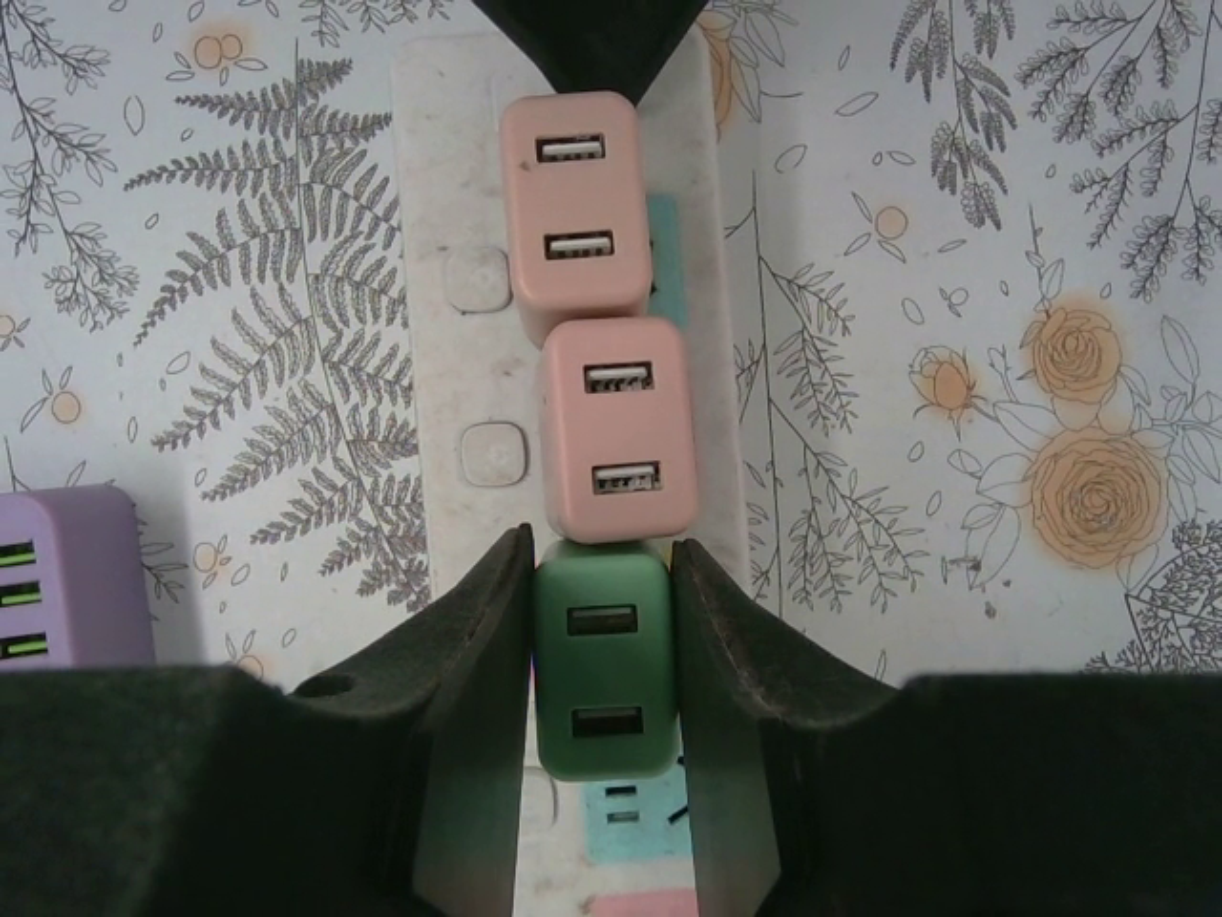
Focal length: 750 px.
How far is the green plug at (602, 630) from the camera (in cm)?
13.3
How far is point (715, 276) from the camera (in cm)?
18.1
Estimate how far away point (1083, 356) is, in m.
0.21
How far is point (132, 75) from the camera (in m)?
0.21
